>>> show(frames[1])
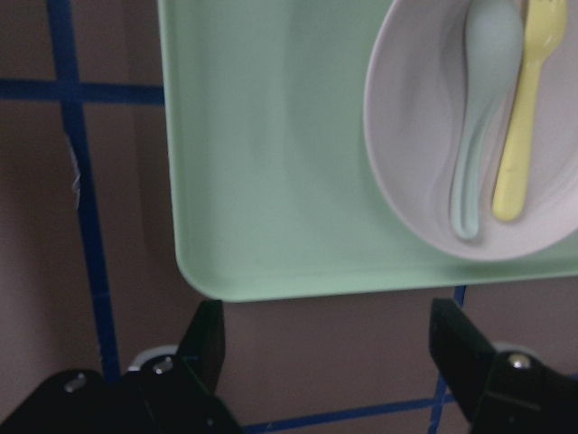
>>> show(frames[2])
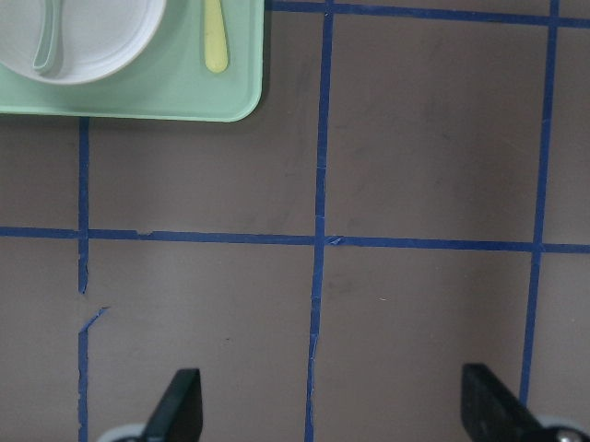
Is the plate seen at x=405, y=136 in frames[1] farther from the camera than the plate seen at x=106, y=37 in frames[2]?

No.

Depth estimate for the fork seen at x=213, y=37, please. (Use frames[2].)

0.423 m.

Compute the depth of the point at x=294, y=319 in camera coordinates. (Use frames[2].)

0.458 m.

